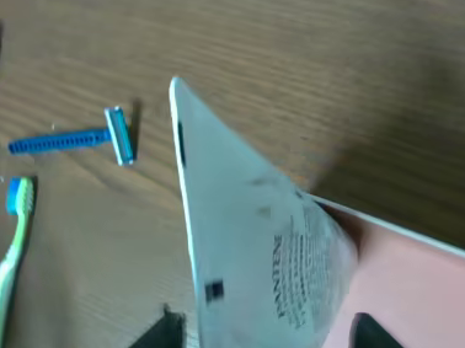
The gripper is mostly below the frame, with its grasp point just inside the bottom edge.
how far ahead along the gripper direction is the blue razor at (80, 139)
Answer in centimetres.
23.7 cm

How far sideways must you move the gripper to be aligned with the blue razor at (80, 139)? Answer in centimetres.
15.1 cm left

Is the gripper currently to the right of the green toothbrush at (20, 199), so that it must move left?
yes

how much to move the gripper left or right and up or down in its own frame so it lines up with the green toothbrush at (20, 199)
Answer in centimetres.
19.9 cm left, then 6.1 cm down

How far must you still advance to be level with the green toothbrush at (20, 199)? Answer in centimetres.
21.5 cm

